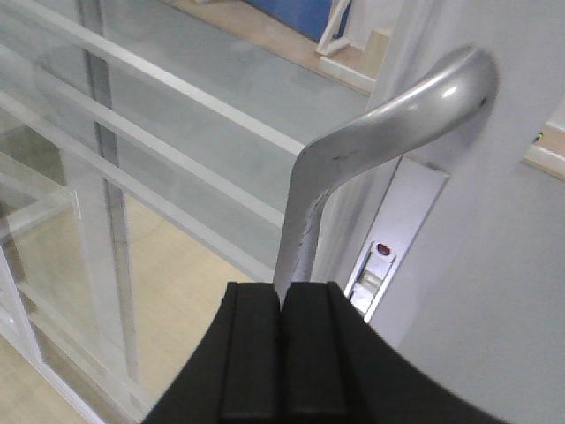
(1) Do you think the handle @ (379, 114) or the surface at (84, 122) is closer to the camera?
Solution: the handle @ (379, 114)
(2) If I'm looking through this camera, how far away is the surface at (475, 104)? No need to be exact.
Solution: 204 millimetres
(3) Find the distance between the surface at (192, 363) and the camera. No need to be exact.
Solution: 85 millimetres
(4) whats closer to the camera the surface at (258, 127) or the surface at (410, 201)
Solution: the surface at (410, 201)
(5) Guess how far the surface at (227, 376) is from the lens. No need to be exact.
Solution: 81 millimetres
